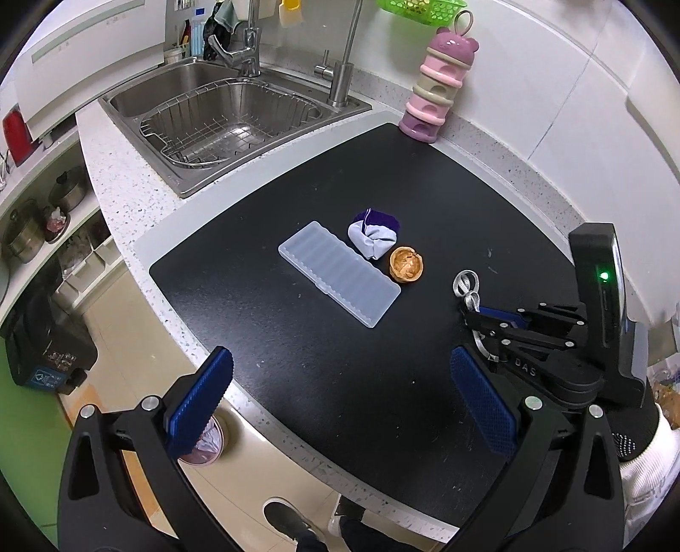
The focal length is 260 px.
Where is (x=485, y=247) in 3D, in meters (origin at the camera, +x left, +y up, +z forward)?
(-0.189, 0.036, 0.300)

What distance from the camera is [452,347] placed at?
0.22 m

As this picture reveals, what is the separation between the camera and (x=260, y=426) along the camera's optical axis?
0.16 m

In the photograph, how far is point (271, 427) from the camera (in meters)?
0.17

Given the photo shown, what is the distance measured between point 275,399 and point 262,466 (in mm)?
866

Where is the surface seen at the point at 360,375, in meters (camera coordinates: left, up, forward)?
(-0.017, -0.079, 0.196)

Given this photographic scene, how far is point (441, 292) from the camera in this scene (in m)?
0.25

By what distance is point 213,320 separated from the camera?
195mm

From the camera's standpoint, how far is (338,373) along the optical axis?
0.19 meters

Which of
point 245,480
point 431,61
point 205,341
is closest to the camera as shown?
point 205,341

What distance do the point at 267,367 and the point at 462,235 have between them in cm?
26.8

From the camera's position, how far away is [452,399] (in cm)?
19.6

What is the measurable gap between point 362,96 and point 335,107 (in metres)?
0.11

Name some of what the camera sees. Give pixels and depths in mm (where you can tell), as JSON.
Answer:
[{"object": "pink stacked container", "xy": [437, 85], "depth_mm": 311}, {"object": "stainless sink", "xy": [221, 114], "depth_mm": 504}, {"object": "crumpled white-and-purple wrapper", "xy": [374, 234], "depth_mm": 231}, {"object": "clear ribbed plastic tray", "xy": [338, 273]}, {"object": "small bin", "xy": [204, 442]}]

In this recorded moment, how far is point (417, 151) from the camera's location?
38.3 cm

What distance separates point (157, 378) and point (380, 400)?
3.432 feet

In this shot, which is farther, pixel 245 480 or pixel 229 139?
pixel 245 480

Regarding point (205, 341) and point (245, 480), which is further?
point (245, 480)
